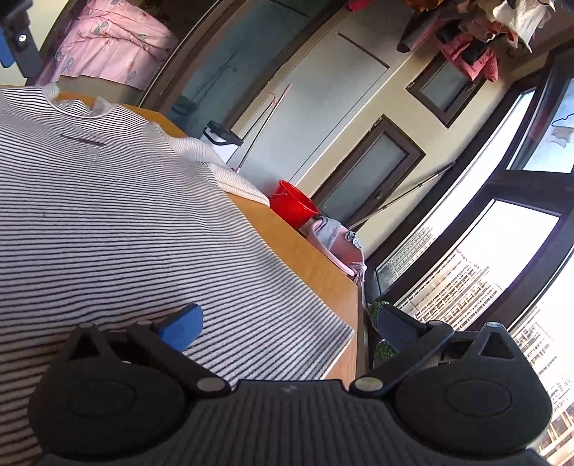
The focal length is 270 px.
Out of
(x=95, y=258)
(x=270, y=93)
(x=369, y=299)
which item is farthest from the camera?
(x=270, y=93)

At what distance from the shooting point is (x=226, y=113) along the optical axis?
179.6cm

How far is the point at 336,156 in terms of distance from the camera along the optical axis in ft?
6.167

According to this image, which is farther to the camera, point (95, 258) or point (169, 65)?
point (169, 65)

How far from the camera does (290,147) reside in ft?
6.193

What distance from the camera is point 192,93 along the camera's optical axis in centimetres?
164.5

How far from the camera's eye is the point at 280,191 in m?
1.746

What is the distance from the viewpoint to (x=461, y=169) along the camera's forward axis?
1612 mm

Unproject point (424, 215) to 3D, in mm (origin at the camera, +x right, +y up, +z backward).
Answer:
(967, 199, -1752)

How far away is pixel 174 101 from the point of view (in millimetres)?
1153

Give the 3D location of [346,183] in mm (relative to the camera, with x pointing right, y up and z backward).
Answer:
(411, 443, -1933)

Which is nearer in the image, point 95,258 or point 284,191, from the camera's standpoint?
point 95,258

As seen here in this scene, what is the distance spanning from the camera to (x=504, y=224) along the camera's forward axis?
2.901 ft

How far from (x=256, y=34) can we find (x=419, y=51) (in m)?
1.264

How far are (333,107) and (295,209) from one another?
82.8cm

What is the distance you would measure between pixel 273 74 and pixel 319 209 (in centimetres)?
112.7

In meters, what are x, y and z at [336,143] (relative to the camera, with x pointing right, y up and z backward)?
(0.337, 0.732, -1.851)

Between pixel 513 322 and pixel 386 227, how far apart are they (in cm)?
143.9

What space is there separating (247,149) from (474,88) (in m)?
1.851

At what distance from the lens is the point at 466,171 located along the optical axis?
1.589 m

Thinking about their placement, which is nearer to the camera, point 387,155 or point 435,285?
point 435,285

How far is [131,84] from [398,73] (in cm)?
192.4

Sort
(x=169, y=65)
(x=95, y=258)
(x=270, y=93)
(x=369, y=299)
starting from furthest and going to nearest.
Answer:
(x=270, y=93)
(x=369, y=299)
(x=169, y=65)
(x=95, y=258)
